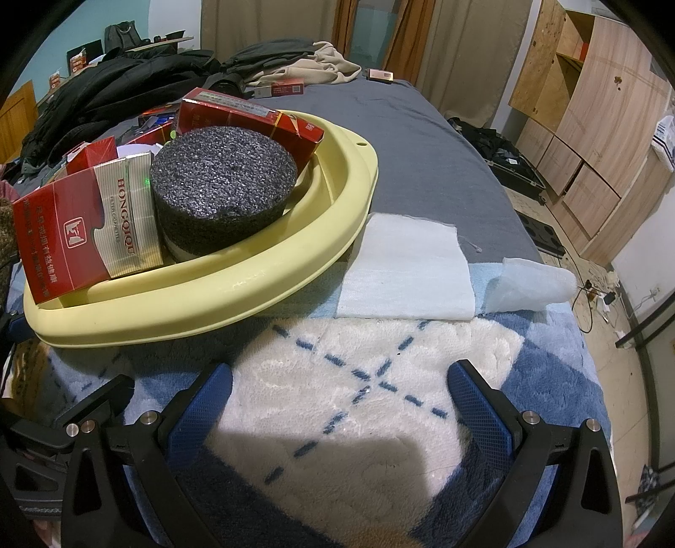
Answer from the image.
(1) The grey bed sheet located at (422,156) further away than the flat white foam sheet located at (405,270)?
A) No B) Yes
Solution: B
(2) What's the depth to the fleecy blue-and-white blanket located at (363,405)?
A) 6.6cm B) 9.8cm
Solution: B
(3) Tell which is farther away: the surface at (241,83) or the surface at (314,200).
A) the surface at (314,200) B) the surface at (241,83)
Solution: B
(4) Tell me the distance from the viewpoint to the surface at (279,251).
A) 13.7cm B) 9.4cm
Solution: B
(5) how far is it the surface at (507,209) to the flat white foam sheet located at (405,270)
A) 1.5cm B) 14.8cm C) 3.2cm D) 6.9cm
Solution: B
